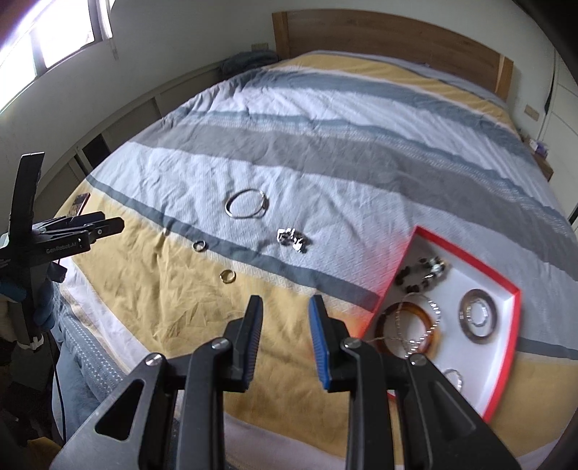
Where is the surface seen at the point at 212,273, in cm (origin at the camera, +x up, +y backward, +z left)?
(-4.1, -28.6, 9.9)

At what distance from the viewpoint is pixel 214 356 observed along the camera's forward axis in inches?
2.68

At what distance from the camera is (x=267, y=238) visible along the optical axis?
0.308 metres

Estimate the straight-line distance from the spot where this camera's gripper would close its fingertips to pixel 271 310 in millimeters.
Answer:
122

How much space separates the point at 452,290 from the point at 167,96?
69.38 inches

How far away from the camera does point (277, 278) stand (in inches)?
10.58

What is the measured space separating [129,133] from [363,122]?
53.85 inches

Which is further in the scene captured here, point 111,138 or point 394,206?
point 111,138

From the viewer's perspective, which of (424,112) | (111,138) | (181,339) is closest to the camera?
(181,339)

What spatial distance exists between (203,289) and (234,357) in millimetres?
216

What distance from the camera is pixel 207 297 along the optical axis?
0.260 meters

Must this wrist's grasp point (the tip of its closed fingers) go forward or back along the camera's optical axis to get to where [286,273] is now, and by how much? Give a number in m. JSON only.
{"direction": "forward", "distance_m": 0.142}

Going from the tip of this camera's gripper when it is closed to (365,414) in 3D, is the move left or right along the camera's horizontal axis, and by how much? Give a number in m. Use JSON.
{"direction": "right", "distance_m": 0.020}

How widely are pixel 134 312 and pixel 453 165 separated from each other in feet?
2.237

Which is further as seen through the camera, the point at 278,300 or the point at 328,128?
the point at 328,128

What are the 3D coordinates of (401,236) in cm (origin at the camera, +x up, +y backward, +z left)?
(1.0, -28.6, -16.5)

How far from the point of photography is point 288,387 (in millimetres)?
191

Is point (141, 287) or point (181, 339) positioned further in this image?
point (141, 287)

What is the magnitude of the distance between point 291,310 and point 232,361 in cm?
17.3

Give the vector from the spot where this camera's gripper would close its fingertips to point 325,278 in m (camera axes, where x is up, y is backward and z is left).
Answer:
(-0.006, -0.129, -0.046)

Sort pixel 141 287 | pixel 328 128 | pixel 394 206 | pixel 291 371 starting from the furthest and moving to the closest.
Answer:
pixel 328 128
pixel 394 206
pixel 141 287
pixel 291 371

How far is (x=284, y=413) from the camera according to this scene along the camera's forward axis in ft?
0.576

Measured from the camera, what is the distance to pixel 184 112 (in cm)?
67.5

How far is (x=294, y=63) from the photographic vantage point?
1029 mm

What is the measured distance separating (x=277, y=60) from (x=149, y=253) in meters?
1.795

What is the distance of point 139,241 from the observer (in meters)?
0.324

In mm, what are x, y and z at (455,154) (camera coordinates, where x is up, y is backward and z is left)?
(229, -411, -435)
